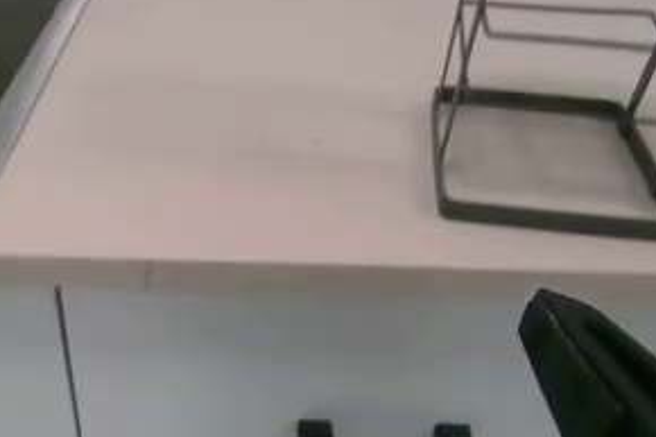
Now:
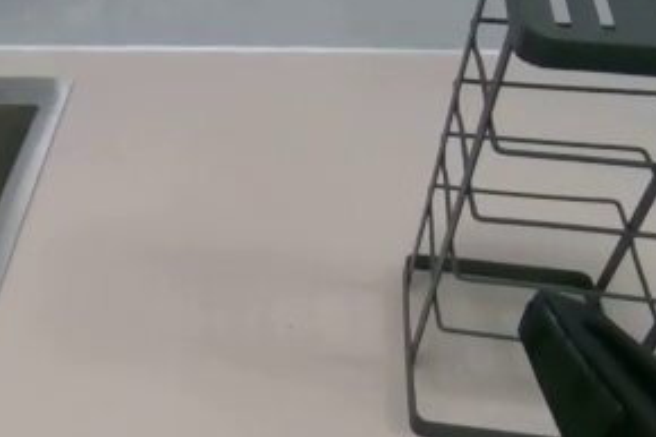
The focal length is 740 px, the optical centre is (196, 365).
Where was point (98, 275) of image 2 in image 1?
[126, 102]
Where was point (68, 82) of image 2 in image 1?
out of view
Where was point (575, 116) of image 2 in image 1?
out of view
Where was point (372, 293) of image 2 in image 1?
[399, 118]
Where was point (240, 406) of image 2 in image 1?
[268, 193]
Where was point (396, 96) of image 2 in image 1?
out of view
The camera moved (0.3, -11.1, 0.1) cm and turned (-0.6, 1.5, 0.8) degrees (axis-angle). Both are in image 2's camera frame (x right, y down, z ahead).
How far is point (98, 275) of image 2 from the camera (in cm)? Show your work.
In image 1: (126, 102)
Lens distortion: small
Corrected for the turn = (126, 102) rotated by (0.6, -1.5, -0.8) degrees = (102, 94)
Shift in y = 94 − 275 = -181 px
Pixels from centre = 94 − 365 = -271 px
Depth = (focal length × move down − pixels from centre × move ahead) ÷ shift = (740 × (-11.1) − (-271) × 0.1) ÷ (-181) = (-8214 − (-27.1)) ÷ (-181) = -8186.9 ÷ (-181) = 45.2 cm
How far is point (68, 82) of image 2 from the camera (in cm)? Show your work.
In image 1: out of view, so can't triangulate
Depth by eye ≈ 66.7 cm
